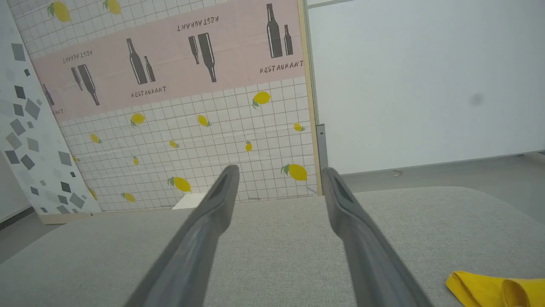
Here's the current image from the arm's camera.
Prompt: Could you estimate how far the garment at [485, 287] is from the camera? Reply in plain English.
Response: Along the camera's viewing axis, the garment at [485, 287] is 20.3 centimetres out.

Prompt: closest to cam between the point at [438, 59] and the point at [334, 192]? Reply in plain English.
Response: Between the point at [438, 59] and the point at [334, 192], the one that comes first in depth is the point at [334, 192].

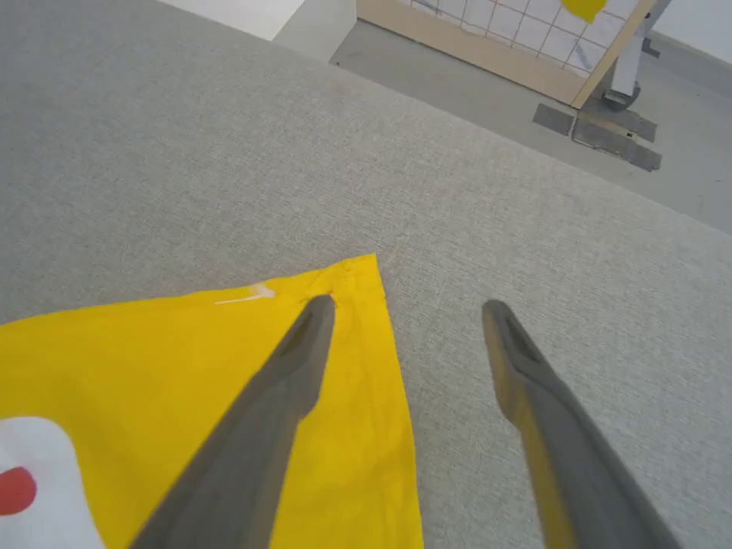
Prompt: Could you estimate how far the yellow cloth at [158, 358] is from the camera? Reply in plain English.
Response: Along the camera's viewing axis, the yellow cloth at [158, 358] is 19.1 centimetres out.

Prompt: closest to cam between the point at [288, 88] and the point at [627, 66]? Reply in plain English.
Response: Between the point at [288, 88] and the point at [627, 66], the one that comes first in depth is the point at [288, 88].

